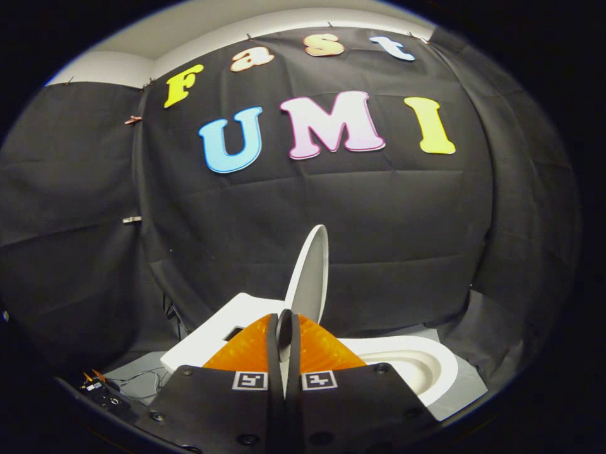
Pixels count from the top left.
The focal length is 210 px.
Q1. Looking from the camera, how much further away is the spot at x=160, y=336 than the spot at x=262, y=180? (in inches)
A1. by 6.1 inches

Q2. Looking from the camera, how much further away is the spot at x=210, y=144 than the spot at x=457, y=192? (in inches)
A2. by 5.5 inches

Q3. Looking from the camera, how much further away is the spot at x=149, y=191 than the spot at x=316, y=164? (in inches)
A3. by 6.9 inches

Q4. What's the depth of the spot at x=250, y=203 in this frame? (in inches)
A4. Maybe 32.6 inches.

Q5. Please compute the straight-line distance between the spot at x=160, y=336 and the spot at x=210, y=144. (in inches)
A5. Straight line: 55.2 inches.

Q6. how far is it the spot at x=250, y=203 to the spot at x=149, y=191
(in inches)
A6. Estimated: 26.2 inches.

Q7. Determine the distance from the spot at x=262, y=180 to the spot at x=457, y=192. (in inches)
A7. Just about 32.1 inches.

